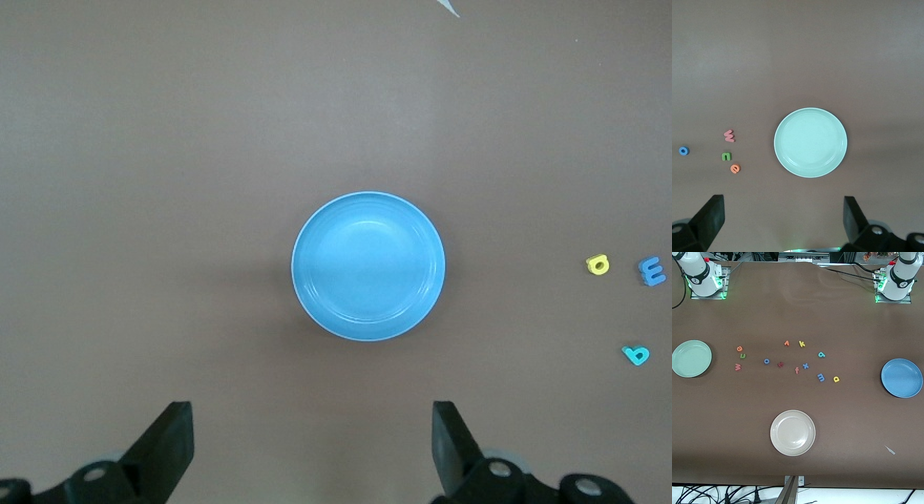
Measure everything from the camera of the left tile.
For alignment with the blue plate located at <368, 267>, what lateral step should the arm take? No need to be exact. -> 5 cm to the right
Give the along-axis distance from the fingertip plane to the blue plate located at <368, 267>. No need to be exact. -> 38 cm
